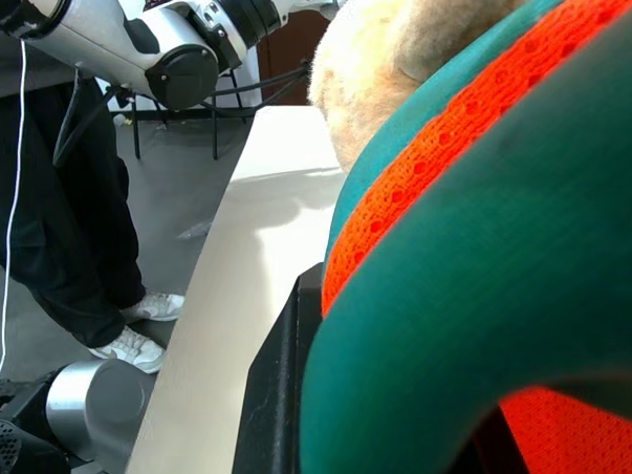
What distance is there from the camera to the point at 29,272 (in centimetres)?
89.0

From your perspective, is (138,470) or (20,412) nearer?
(138,470)

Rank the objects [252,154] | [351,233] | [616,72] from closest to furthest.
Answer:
[616,72] < [351,233] < [252,154]

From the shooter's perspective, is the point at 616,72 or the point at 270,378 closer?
the point at 616,72

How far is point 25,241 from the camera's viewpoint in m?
0.853

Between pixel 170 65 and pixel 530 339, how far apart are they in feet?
1.073

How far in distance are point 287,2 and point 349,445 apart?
36.9cm

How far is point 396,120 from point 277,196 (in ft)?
1.159

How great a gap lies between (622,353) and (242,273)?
11.89 inches

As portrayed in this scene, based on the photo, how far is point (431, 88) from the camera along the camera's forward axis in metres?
0.066

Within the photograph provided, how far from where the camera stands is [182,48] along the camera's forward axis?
31.0 cm

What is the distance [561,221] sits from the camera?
0.143 feet

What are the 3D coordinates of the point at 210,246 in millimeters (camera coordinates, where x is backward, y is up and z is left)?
(-361, -9, 92)

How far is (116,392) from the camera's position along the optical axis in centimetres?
35.3

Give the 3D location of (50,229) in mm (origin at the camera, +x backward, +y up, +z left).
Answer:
(-865, 17, 561)

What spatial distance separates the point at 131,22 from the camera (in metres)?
0.297

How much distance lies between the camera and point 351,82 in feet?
0.327

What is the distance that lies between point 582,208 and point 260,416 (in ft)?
0.173

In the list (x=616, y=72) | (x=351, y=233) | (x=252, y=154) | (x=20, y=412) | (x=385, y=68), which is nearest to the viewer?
(x=616, y=72)

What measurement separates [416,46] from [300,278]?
5.2cm

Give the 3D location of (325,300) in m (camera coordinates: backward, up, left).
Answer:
(-0.068, -0.010, -0.002)

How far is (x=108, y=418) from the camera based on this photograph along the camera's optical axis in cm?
33.7
